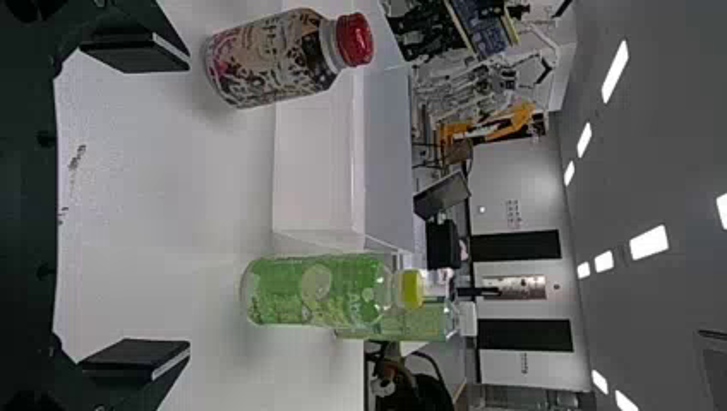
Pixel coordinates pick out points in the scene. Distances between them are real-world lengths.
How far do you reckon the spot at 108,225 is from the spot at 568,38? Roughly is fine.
Approximately 292 in

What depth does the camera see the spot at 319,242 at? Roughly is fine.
Approximately 16 in

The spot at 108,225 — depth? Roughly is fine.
Approximately 8 in

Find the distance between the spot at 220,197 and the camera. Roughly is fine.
Approximately 12 in

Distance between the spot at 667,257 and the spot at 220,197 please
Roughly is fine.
Approximately 200 in

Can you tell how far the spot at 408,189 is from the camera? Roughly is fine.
Approximately 24 in

